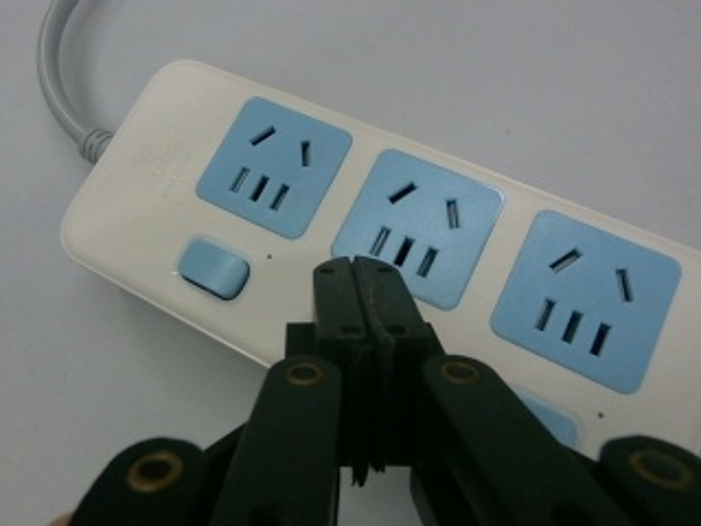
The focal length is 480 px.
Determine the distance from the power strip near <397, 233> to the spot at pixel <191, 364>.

7.6 cm

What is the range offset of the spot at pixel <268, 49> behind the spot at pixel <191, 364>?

3.0 cm

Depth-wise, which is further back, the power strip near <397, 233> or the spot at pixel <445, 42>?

the spot at pixel <445, 42>

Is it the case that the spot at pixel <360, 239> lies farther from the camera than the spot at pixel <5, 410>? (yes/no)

no

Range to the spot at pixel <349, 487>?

12.9 cm

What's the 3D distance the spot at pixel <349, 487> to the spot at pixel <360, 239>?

6.7 cm

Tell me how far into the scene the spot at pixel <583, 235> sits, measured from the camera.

11.8 cm

